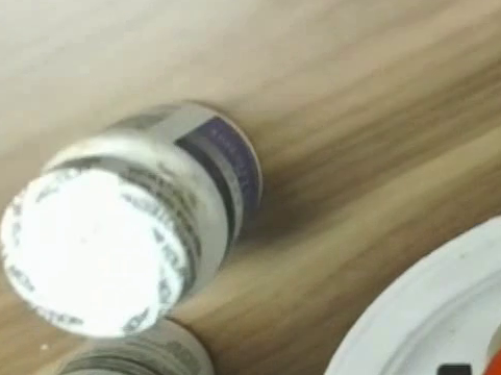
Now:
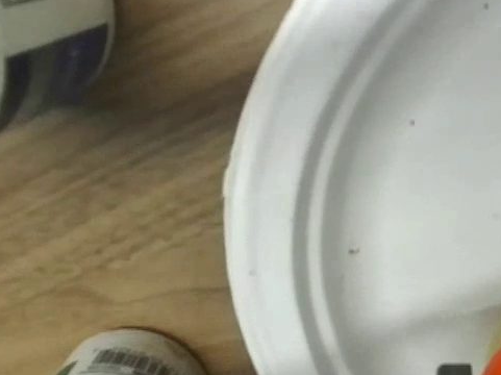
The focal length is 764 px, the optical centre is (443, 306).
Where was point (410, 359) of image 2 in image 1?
out of view
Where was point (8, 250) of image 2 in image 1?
out of view
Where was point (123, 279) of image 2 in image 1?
out of view
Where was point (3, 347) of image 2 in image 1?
out of view
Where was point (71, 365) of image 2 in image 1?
out of view
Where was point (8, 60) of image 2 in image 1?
out of view
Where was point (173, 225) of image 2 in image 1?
out of view
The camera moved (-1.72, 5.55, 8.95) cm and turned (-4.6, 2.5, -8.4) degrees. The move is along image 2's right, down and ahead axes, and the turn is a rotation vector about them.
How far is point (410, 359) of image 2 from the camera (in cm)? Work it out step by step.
In image 1: out of view, so can't triangulate
Depth ~ 21.9 cm
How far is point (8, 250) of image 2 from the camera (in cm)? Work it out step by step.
In image 1: out of view, so can't triangulate
Depth ~ 20.3 cm
